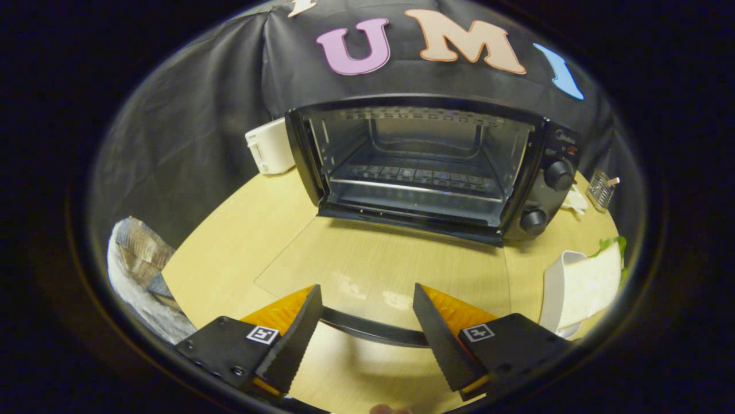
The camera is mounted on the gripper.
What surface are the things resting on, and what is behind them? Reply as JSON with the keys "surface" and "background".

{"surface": "light wood-look tabletop", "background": "dark cloth with colorful letters"}

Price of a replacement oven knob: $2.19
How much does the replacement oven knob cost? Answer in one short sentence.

The replacement oven knob costs $2.19.

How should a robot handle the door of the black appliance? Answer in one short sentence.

Grip the door by its outer edge and move it slowly along its hinge without forcing it.

For the log: distance between the point seen at (269, 147) and the spot at (286, 249)? Answer in a sentence.

The point seen at (269, 147) and the spot at (286, 249) sit about 30.2 cm from each other.

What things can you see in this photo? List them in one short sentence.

I can see an open toaster oven, colorful letters on a dark cloth, a white box-shaped object, a small metal wire item, a pale container and two gripper fingers.

Give me the depth of the spot at (248, 194). Answer in a sentence.

From where the picture was taken, the spot at (248, 194) is about 39.7 cm away.

Find the distance between the point seen at (269, 147) and the camera. Answer in a sentence.

In camera coordinates, the point seen at (269, 147) has a depth of 38.2 cm.

